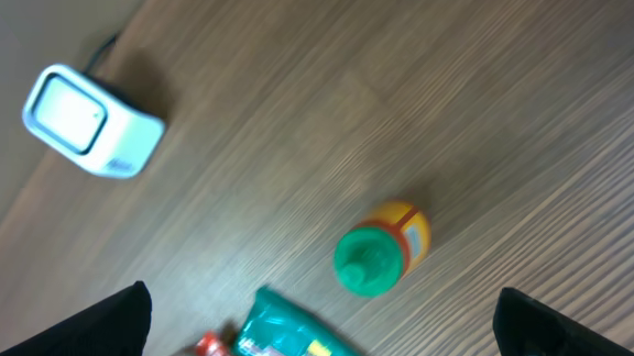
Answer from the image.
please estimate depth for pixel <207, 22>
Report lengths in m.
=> about 0.435 metres
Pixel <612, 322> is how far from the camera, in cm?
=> about 28.8 centimetres
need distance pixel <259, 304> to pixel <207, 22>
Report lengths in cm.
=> about 33.9 centimetres
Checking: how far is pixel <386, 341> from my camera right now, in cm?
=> about 35.3 centimetres
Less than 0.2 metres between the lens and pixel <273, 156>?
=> no
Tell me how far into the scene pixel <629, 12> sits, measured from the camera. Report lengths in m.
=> about 0.285 metres
